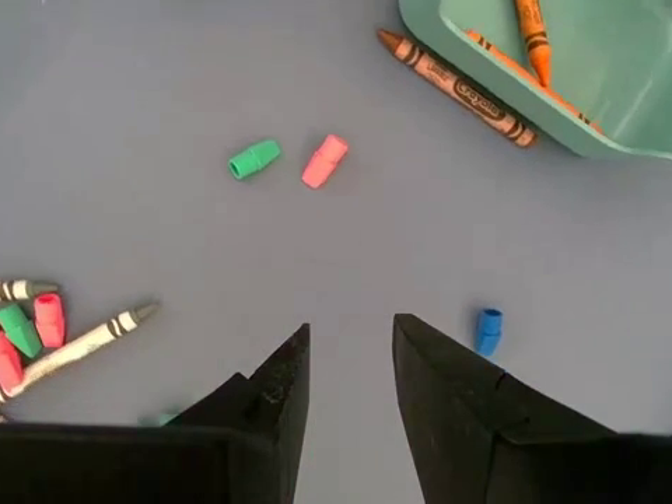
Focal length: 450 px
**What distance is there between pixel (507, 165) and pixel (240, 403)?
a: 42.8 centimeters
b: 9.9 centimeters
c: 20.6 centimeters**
c

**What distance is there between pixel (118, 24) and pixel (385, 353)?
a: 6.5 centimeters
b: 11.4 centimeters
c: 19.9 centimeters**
c

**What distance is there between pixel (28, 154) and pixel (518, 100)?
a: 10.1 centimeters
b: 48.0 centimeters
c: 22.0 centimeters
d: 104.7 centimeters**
c

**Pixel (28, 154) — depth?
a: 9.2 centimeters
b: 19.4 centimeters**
b

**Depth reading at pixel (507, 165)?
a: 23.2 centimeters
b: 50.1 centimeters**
a

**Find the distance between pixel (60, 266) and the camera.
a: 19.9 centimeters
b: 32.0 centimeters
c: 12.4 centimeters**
a

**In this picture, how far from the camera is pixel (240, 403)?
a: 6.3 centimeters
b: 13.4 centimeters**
a

